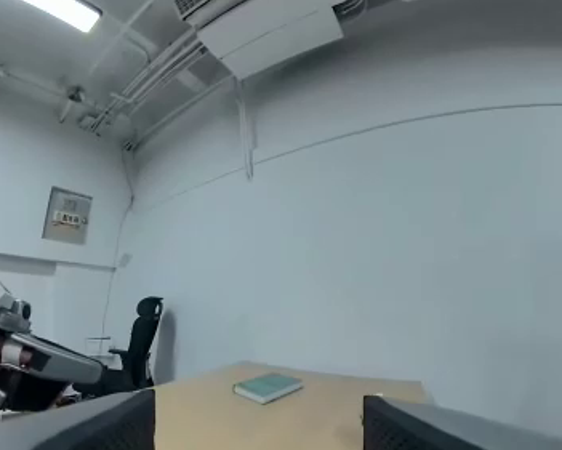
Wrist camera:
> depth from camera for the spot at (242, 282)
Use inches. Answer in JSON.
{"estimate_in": 59.7}
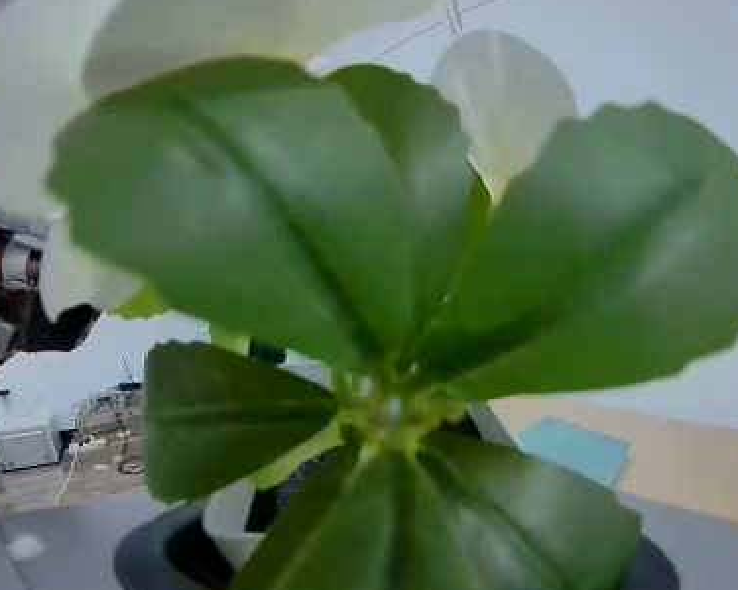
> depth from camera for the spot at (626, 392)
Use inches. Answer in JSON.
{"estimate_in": 21.9}
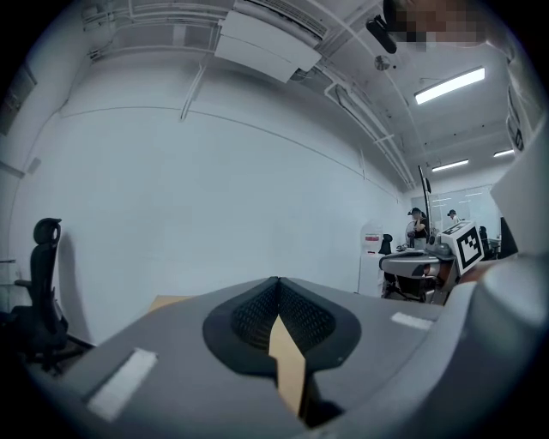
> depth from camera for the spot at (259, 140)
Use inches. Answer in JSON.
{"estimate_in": 40.5}
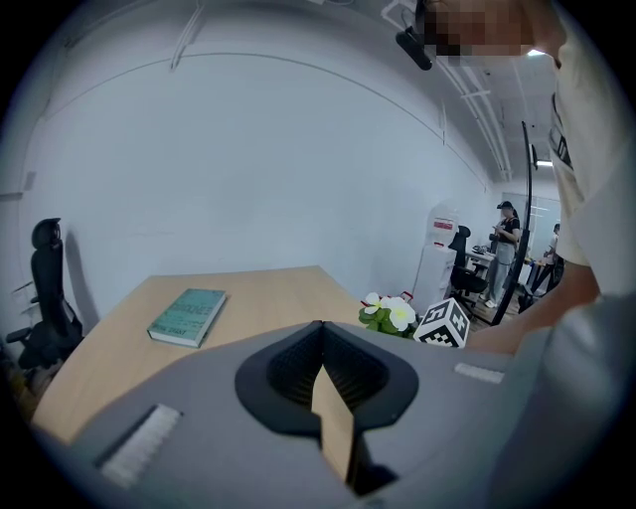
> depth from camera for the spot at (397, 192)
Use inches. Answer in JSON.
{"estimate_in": 43.0}
